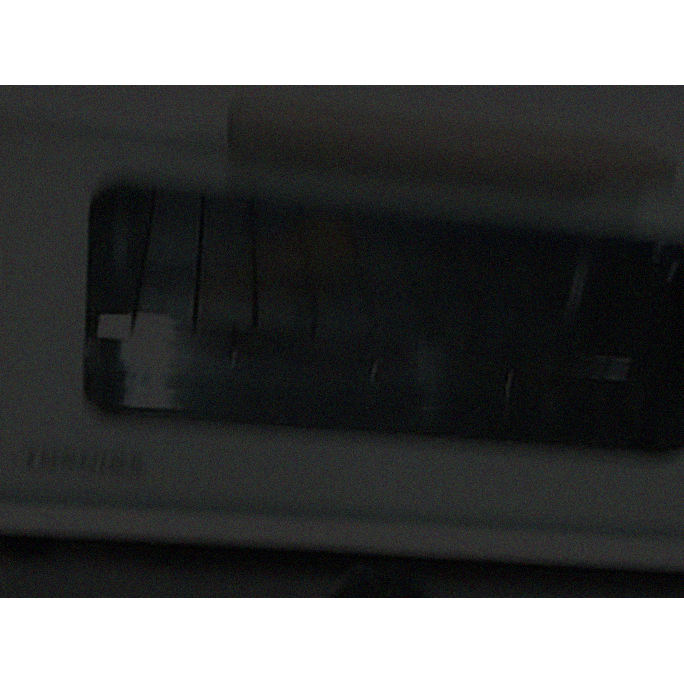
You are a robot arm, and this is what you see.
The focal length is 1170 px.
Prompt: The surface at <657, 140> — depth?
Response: Approx. 14.6 in

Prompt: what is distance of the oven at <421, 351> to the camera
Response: Approx. 16.1 in

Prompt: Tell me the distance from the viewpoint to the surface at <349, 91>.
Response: Approx. 14.1 in

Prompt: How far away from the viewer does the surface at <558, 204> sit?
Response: Approx. 15.1 in

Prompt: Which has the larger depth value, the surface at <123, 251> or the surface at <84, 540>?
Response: The surface at <84, 540>

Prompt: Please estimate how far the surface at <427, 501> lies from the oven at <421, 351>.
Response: Approx. 2.5 in

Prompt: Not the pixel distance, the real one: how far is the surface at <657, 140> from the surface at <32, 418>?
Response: Approx. 9.0 in

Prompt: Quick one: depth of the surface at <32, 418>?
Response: Approx. 16.0 in

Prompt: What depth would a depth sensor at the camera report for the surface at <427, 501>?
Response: Approx. 17.3 in

